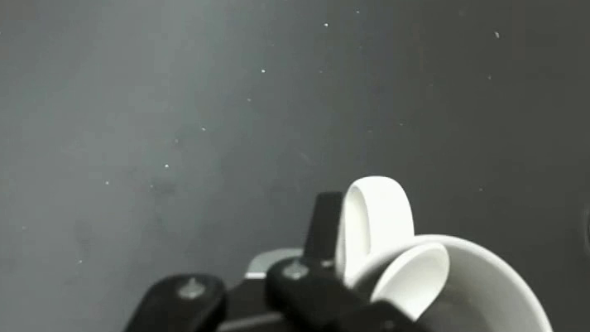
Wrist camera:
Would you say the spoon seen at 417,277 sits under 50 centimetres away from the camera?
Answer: yes
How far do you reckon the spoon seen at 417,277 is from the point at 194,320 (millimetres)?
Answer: approx. 119 millimetres
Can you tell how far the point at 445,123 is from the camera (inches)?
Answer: approx. 14.9 inches
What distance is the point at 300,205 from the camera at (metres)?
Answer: approx. 0.338 metres
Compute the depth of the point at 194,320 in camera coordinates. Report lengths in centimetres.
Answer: approx. 10.5 centimetres
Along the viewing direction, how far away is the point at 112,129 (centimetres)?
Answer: approx. 33.6 centimetres
